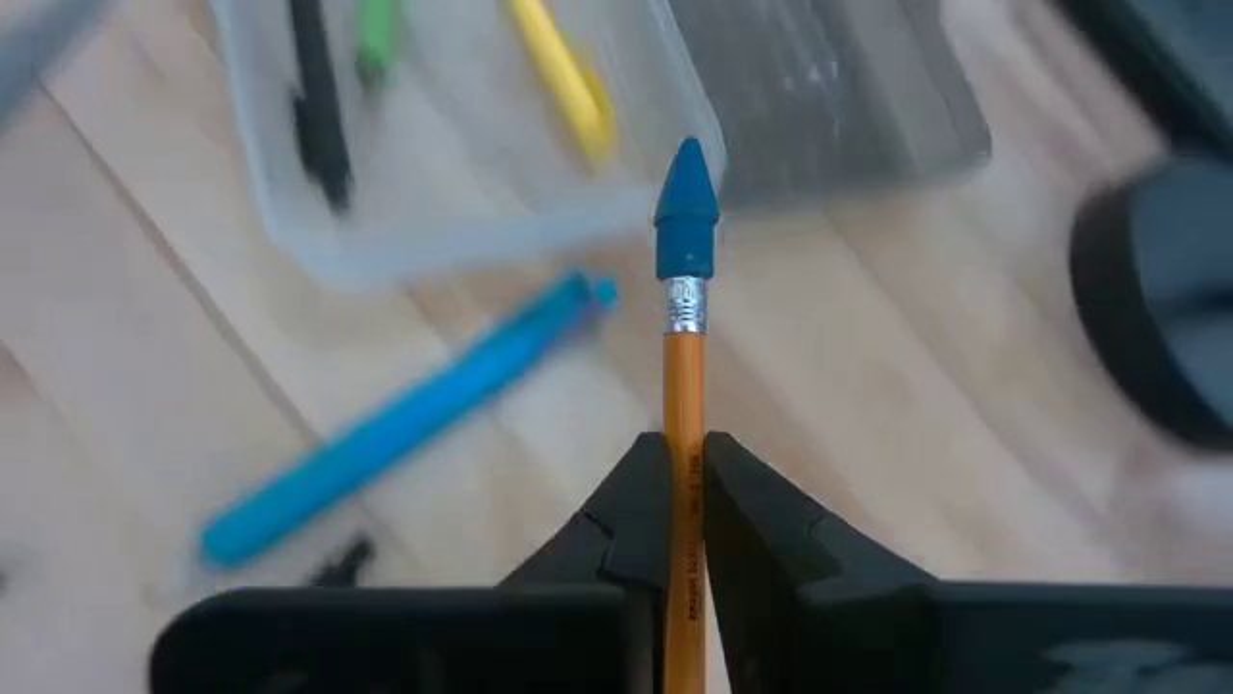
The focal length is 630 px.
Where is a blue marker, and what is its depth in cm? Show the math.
Pixel: (340, 469)
Opposite edges: (205, 560), (610, 281)
Apparent size = √((610 - 205)² + (560 - 281)²) = 492 px
Actual size ≈ 13.5 cm
Distance from the camera = focal length × actual size / apparent size = 630 × 13.5 / 492 = 17.3 cm
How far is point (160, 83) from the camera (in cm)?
18.7
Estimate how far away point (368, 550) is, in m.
0.165
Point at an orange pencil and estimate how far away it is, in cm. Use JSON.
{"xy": [686, 214], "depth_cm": 10.6}
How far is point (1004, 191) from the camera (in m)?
0.303
